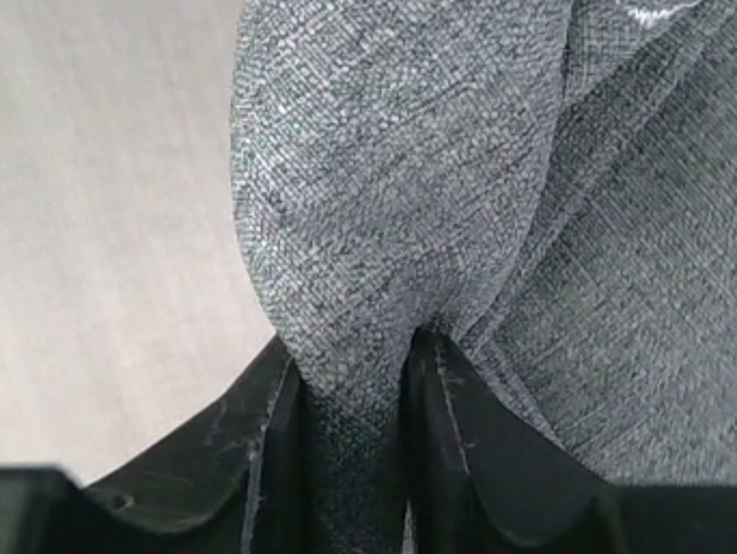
How far from the camera would you say point (76, 447) is? I need it in inches. Return JSON.
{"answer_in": 7.2}

I want the one farther from the camera, point (156, 410) or point (388, 199). Return JSON.
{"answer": "point (156, 410)"}

Who is nearer to the camera, point (473, 479) or point (117, 402)? Return JSON.
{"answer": "point (473, 479)"}

